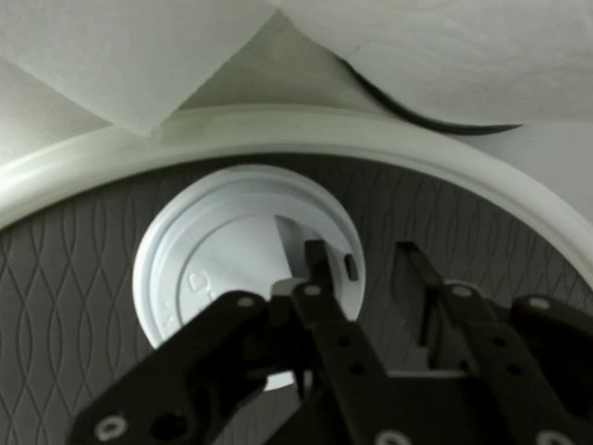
From the camera's point of view, is pixel (241, 219) more than 31 cm away?
Answer:
No.
Q: distance between pixel (393, 374) and the white lid at (231, 248)?
Answer:
Approximately 7.8 cm.
How far from pixel (512, 278) is pixel (226, 81)?
Answer:
Approximately 15.4 cm.
i need the depth for the white lid at (231, 248)
Answer:
Approximately 15.8 cm.
Camera-to-pixel (163, 127) range?
Answer:
Approximately 16.2 cm.
Next, the distance between pixel (451, 75) and pixel (241, 219).
Answer:
Approximately 8.5 cm.
From the camera, how far is pixel (214, 314)?
Answer:
Approximately 11.3 cm.
Which one is more in the foreground, pixel (393, 374) or pixel (451, 75)?
Answer:
Pixel (393, 374).
